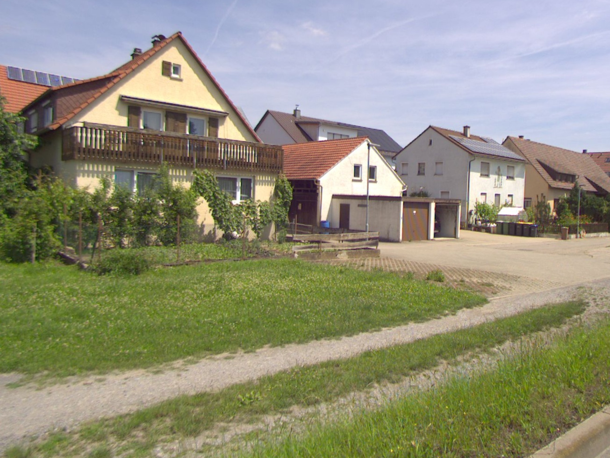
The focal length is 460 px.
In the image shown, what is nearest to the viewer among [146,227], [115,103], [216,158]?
[146,227]

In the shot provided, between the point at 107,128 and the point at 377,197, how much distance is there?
14.9m

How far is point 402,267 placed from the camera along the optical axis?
46.7ft

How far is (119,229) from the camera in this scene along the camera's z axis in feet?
56.7

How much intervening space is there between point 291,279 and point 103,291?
3875mm

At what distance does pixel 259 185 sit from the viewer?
22756 millimetres

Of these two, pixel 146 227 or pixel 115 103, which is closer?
pixel 146 227

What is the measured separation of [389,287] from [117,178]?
44.8 ft

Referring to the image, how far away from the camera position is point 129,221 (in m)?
17.6

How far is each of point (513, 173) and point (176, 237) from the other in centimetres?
3643

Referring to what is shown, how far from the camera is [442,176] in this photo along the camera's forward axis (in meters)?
42.0

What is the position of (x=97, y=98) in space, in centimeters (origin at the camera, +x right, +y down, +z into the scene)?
(-856, -528, 2017)

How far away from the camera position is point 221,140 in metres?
20.9

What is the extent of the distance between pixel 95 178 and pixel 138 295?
11.1 meters

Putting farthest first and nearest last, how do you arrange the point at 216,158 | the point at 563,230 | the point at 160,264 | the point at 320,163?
1. the point at 563,230
2. the point at 320,163
3. the point at 216,158
4. the point at 160,264

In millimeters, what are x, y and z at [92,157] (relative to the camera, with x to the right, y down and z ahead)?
(-7938, -2608, 18329)

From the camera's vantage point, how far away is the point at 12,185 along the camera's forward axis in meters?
18.4

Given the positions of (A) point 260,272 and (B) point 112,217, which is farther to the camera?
(B) point 112,217

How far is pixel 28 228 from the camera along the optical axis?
13354 millimetres

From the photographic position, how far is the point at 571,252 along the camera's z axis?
21257 millimetres

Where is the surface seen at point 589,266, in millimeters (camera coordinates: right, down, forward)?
(9991, 1281, 15449)

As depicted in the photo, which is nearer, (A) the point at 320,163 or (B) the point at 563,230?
(A) the point at 320,163

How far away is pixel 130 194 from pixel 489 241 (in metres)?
21.2
